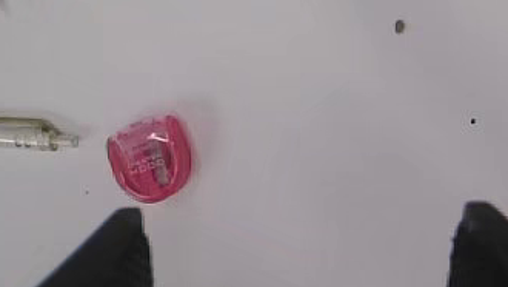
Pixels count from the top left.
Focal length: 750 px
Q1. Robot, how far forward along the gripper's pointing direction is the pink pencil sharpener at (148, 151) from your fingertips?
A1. Close to 22.3 cm.

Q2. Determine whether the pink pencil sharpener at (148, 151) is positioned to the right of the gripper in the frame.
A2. nope

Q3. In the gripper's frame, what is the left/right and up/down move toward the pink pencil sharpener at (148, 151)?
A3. The gripper should go 6.9 cm left and 11.8 cm down.

